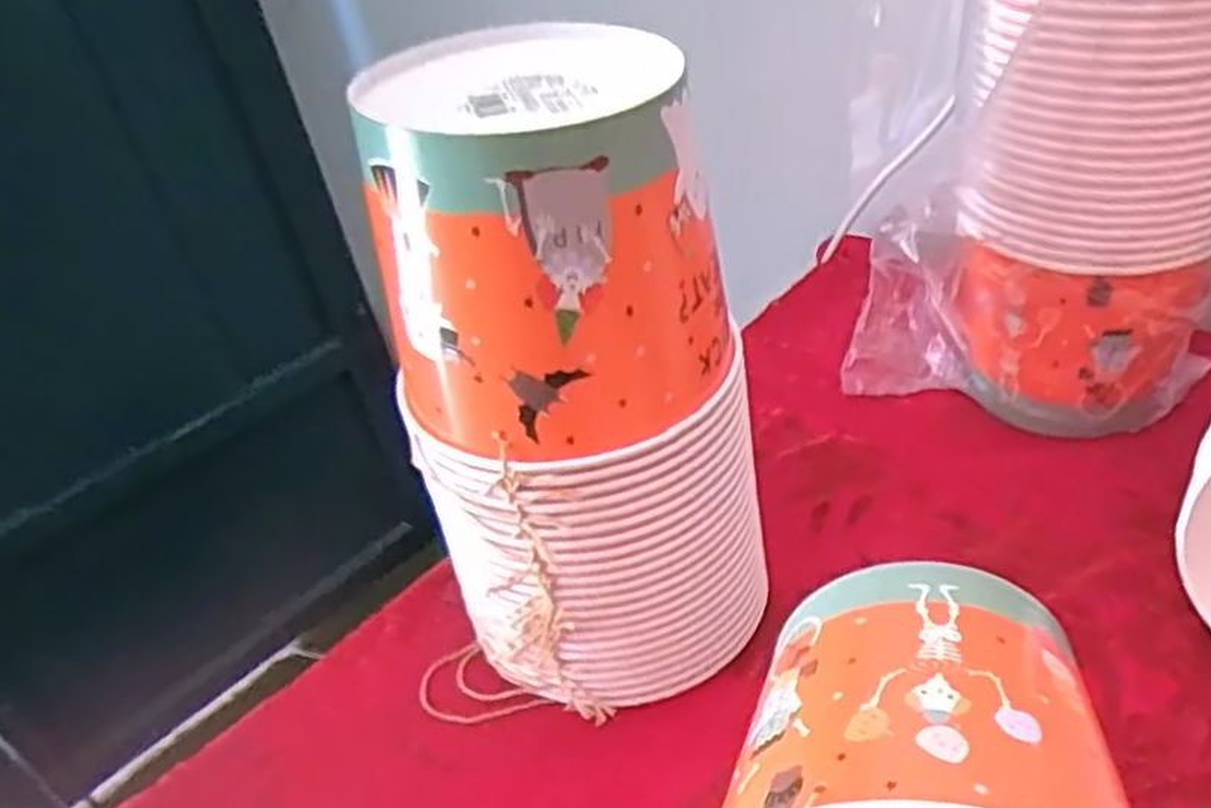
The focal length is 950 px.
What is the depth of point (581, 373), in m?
0.392
